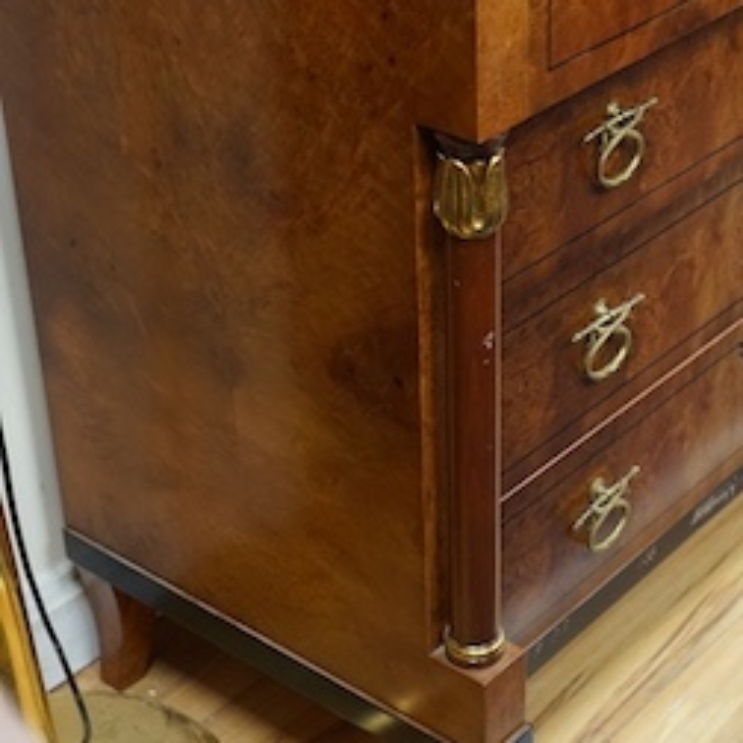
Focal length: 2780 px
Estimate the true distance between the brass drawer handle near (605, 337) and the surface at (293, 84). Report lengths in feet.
1.0
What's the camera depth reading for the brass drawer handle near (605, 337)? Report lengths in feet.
6.1
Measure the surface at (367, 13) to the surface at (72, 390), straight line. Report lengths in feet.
1.6
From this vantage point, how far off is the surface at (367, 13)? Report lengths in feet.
5.4
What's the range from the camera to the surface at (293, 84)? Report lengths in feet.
5.6
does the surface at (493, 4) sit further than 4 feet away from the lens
yes
